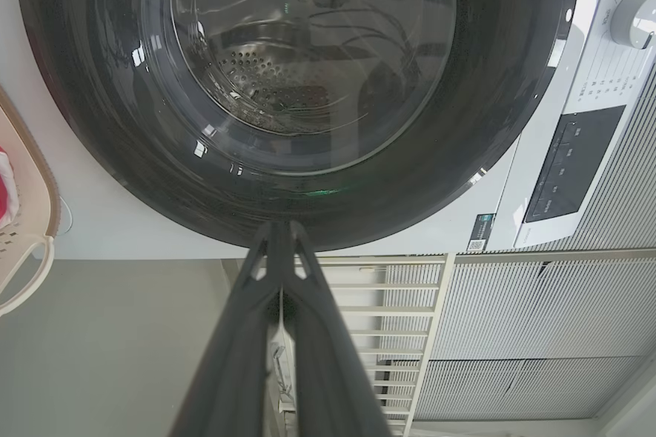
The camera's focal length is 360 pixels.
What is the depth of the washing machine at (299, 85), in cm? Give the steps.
Actual span ≈ 61.3 cm
Edges: (46, 85), (642, 85)
Span in pixels = 642 - 46 = 596 px
Distance = focal length * actual span / span in pixels = 360 * 61.3 / 596 = 37.0 cm
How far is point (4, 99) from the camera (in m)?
0.39
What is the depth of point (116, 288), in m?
0.82
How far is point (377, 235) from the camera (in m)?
0.42
